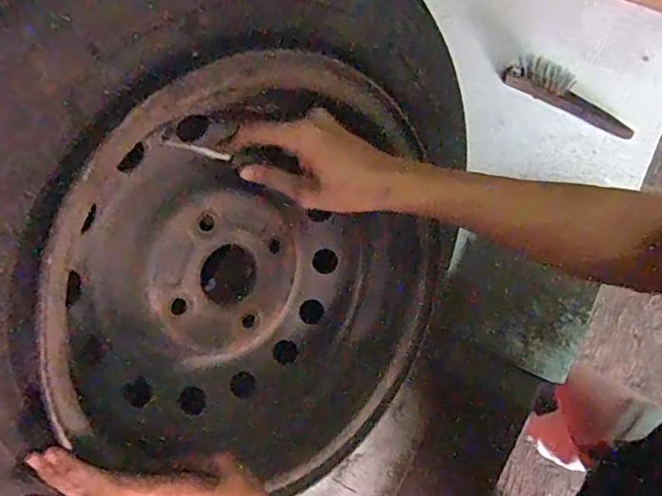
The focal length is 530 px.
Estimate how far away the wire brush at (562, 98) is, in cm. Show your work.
Opposite edges: (502, 71), (634, 134)
Real size parallel to the image plane ≈ 21.8 cm
Size in the image = √((634 - 502)² + (134 - 71)²) = 146 px
Distance = focal length · real size / size in the image = 530 · 21.8 / 146 = 79.1 cm
